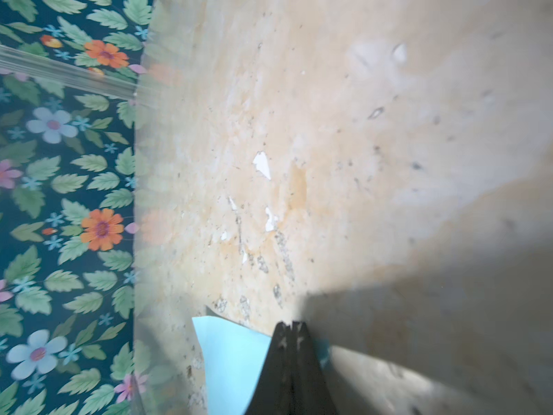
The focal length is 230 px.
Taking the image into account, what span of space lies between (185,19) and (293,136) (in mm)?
255

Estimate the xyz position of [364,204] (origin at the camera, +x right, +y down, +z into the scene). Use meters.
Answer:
(0.029, -0.001, 0.075)

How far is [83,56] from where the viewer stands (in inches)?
24.04

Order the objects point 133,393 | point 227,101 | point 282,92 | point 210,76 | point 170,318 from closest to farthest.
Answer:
1. point 282,92
2. point 227,101
3. point 210,76
4. point 170,318
5. point 133,393

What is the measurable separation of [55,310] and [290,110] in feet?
2.517

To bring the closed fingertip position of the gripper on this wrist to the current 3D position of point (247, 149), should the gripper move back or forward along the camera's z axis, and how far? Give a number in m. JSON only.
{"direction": "forward", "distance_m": 0.041}

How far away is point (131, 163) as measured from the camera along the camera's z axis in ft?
2.347

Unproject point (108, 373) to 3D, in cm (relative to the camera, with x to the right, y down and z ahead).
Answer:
(-43.2, 39.8, 62.1)

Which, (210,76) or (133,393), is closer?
(210,76)

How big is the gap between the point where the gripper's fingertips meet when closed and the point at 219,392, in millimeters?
107

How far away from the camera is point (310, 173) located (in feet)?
0.311

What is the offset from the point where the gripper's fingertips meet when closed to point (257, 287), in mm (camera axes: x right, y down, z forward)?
(-14, -9, 31)

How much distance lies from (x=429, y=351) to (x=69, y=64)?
0.897 m

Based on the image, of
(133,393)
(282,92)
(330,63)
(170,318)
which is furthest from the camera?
(133,393)

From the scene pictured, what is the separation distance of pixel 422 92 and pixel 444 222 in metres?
0.033

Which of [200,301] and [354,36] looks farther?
[200,301]

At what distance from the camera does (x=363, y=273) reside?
0.244 ft

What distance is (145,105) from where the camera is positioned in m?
0.522

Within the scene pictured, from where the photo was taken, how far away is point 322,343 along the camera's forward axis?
0.088m

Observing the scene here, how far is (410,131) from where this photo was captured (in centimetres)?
6.4

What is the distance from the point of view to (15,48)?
55.9 cm

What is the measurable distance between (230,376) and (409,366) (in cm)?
12.4

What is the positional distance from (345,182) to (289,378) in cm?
6.0

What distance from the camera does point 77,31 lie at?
0.560 m

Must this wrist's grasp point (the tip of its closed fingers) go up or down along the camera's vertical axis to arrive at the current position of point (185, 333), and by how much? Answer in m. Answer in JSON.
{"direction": "down", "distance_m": 0.069}

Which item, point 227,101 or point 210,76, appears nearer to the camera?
point 227,101

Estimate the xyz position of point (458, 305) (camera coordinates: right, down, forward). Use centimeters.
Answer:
(4.4, 2.2, 5.5)
